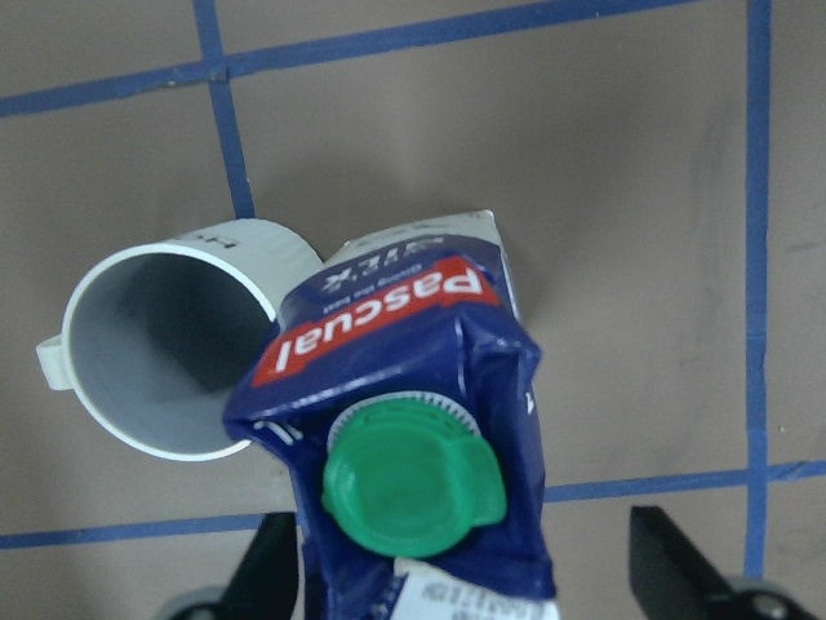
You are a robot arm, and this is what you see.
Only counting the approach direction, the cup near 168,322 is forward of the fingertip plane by 126 mm.
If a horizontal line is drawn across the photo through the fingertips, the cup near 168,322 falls above it.
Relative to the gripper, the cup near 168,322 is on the left.
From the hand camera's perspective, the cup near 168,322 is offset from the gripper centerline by 38 mm up.
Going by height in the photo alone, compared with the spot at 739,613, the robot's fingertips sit higher.
